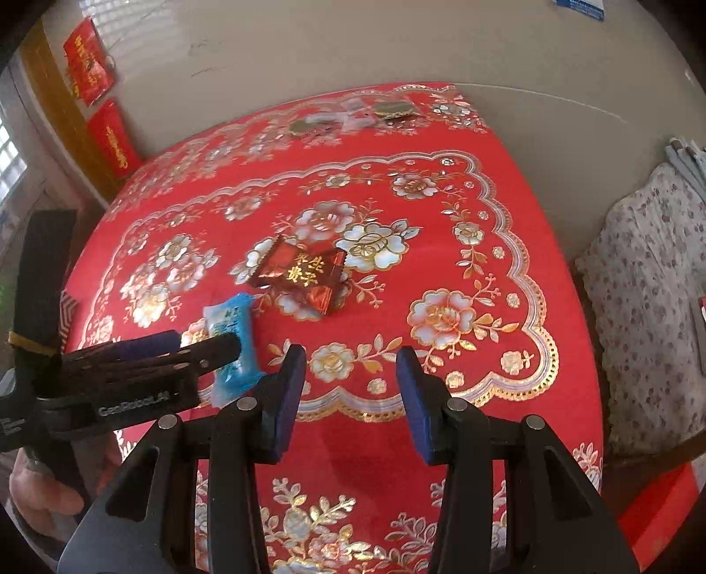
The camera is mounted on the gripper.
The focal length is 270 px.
Measured from the camera, the point at (x=187, y=248) is 282 mm away.
Measured from the camera, the point at (x=325, y=452) is 152 mm away.
Measured from the camera, the point at (x=410, y=441) is 146 mm away.
